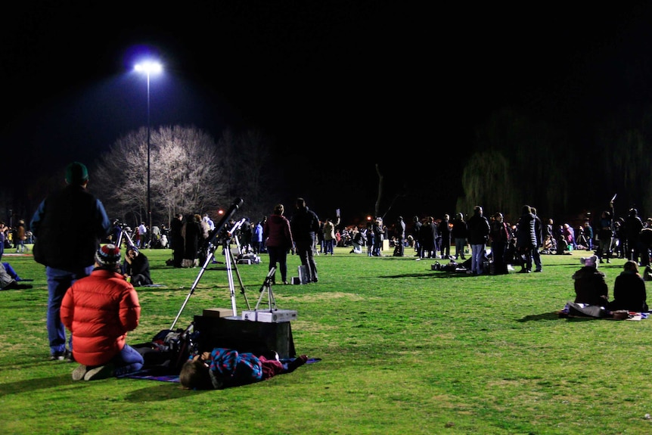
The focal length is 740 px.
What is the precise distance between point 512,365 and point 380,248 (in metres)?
30.6

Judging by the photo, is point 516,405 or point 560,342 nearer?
point 516,405

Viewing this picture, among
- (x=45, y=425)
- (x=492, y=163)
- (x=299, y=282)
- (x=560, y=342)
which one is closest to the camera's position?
(x=45, y=425)

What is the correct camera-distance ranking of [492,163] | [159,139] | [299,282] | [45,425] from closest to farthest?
[45,425]
[299,282]
[492,163]
[159,139]

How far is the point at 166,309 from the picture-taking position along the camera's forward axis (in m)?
13.5

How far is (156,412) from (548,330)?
22.5 ft

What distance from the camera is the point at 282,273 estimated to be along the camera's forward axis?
62.6 ft

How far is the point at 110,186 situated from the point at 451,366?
71052 mm

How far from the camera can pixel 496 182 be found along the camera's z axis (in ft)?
163

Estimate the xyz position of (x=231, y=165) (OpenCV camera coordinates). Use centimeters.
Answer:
(-1006, -557, 7925)

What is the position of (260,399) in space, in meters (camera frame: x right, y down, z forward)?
(-0.60, 1.66, 6.77)

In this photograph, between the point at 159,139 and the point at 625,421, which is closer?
the point at 625,421

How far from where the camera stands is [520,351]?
940 cm

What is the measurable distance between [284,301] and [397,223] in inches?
896

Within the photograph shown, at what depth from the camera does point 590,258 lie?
508 inches

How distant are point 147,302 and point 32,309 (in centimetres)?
215

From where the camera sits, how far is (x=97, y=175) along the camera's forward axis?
77688 mm

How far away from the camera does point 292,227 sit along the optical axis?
18859mm

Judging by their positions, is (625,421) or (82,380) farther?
(82,380)

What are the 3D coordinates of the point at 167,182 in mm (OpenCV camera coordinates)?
(-15172, -3331, 71062)

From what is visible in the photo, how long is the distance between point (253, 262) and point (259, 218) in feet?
162

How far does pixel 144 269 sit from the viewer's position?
18.5m

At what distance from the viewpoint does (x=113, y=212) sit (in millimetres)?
73438
